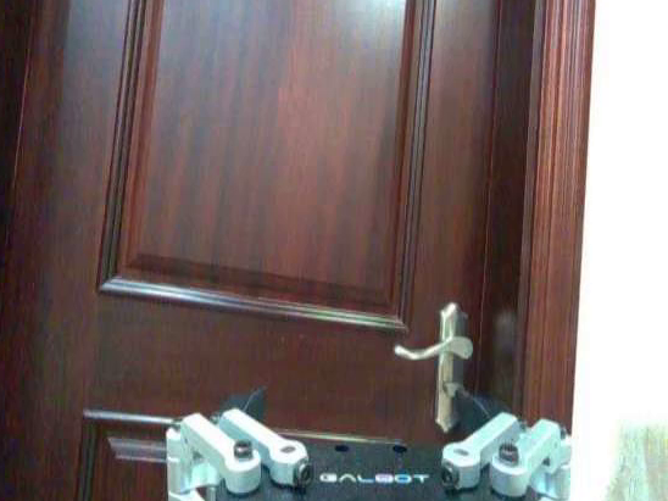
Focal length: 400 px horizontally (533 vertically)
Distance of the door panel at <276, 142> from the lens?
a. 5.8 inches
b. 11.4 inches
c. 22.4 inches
c.

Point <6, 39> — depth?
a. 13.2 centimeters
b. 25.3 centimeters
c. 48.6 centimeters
c.

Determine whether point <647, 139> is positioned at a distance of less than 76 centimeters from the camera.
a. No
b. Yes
b.

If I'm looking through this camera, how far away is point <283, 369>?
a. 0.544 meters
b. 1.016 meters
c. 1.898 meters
a.

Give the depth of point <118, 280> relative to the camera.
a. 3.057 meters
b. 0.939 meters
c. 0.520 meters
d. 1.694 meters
c.

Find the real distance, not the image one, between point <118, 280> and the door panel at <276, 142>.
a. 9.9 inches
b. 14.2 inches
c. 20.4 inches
a.

